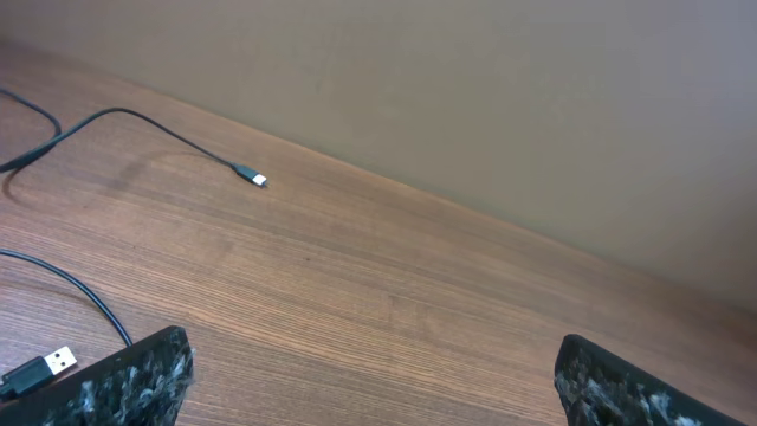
1. What distance is the small plug at column 253, row 178 from the robot's fingertips?
16.3 inches from the fingertips.
2. What distance is the USB plug at column 50, row 362 from the robot's fingertips?
9.2 inches from the fingertips.
